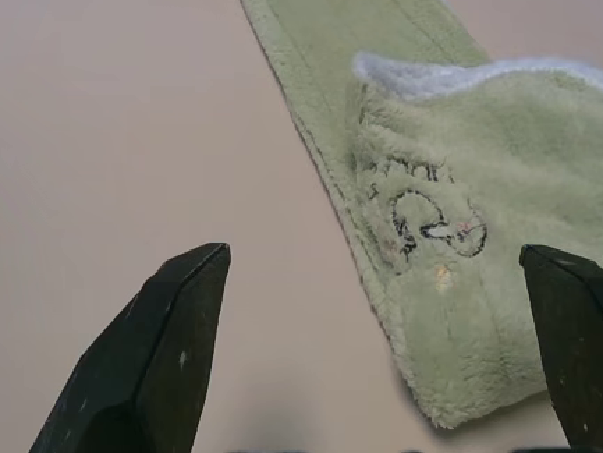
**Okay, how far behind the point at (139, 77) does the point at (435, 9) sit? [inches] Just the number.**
2.6

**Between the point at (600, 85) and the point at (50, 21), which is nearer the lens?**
point at (600, 85)

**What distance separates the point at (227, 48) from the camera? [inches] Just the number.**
10.9

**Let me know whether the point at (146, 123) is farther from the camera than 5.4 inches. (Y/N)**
Y

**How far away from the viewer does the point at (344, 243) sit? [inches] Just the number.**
8.4

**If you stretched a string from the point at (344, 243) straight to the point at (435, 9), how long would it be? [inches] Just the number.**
7.3

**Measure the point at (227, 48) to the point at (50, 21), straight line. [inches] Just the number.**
3.4

